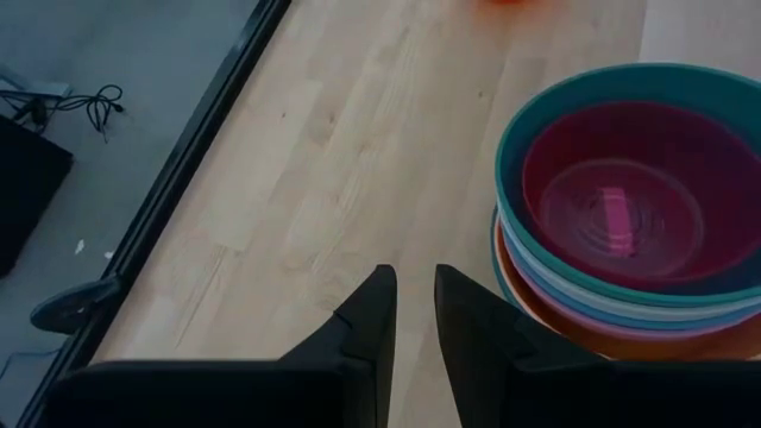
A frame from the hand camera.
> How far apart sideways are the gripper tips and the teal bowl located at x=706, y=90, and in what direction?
right: 17.2 centimetres
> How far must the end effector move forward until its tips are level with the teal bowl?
13.0 centimetres
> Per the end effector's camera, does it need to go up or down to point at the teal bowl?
up
